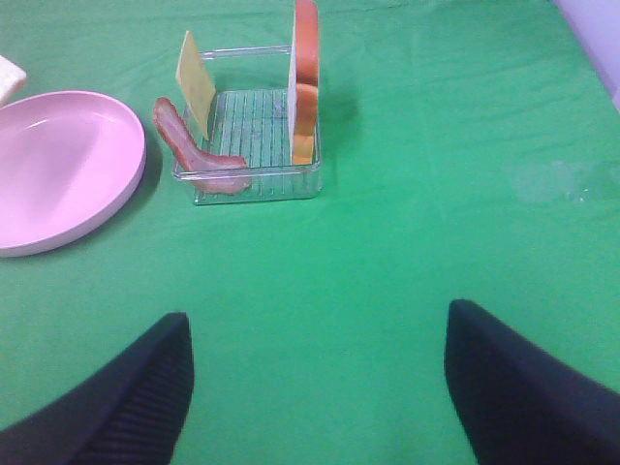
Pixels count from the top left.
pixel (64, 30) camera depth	67.1 cm
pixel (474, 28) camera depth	62.6 cm
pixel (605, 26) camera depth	56.4 cm
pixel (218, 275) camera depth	41.4 cm
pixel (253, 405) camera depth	34.5 cm
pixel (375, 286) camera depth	39.9 cm
